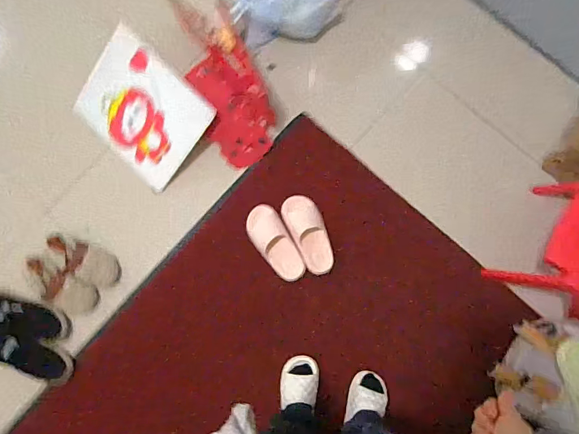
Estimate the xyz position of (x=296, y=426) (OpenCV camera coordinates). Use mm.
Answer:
(18, 600, 1077)

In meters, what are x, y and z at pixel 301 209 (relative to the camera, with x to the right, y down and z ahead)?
(0.035, -0.019, 1.176)

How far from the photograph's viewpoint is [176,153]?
3.940 ft

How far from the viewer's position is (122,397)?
44.74 inches

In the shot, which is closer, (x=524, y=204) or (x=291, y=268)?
(x=291, y=268)

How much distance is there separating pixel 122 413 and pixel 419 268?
3.319 feet

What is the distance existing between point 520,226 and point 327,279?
0.694 meters

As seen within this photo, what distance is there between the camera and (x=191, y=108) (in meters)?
1.161

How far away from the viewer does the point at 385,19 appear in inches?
53.48

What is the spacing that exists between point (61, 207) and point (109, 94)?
38.4 cm

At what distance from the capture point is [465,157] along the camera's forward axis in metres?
1.417

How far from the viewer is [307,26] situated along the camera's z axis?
128.6 centimetres

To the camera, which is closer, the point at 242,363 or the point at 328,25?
the point at 242,363

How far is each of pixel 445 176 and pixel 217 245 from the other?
0.858 m

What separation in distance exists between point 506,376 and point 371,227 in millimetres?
543

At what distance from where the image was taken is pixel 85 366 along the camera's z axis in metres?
1.128

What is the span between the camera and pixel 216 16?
1307 mm

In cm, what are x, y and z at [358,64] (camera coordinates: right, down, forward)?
(23.2, -51.7, 138.7)

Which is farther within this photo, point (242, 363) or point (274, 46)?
point (274, 46)

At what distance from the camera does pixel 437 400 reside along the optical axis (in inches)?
44.39

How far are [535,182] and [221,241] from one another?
104.2 centimetres
